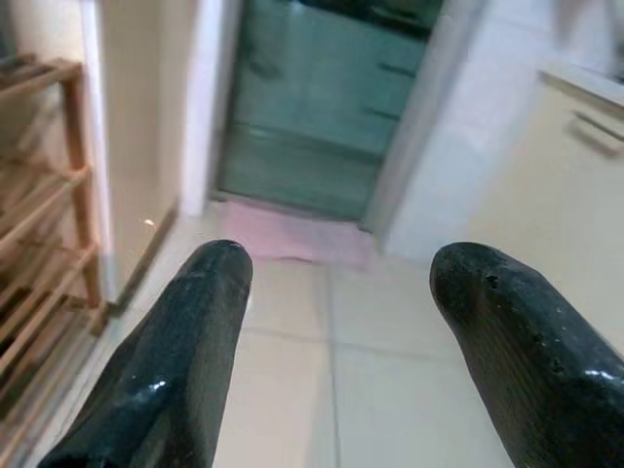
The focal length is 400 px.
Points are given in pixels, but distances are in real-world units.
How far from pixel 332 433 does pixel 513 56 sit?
3.288 ft

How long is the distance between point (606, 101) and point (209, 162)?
3.377 feet

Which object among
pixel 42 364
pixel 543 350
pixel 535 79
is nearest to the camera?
pixel 543 350

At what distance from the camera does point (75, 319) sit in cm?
82.5

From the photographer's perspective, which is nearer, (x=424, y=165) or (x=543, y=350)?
(x=543, y=350)

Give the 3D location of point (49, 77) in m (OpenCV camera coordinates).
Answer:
(-0.360, -0.213, 0.548)

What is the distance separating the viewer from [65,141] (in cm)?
65.8

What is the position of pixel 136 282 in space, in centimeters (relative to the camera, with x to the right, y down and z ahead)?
(-44.7, 13.3, 102.9)

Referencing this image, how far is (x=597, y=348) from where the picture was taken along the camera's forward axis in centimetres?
5.8

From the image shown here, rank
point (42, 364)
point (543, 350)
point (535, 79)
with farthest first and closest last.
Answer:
point (535, 79), point (42, 364), point (543, 350)

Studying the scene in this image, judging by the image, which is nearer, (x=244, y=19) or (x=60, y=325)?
(x=60, y=325)

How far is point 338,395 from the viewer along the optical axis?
913 millimetres

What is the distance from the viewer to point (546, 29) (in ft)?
3.096

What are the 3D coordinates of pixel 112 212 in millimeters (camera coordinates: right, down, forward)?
(-394, -38, 793)

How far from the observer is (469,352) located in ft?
0.274

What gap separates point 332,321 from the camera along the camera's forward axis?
1.093 metres

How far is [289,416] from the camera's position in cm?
85.4

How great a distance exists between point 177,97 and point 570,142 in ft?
3.161

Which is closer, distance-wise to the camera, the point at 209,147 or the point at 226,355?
the point at 226,355

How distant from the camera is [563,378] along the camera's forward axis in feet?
0.188

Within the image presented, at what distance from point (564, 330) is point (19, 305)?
0.812 m

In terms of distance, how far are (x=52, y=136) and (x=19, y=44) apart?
13.7 cm
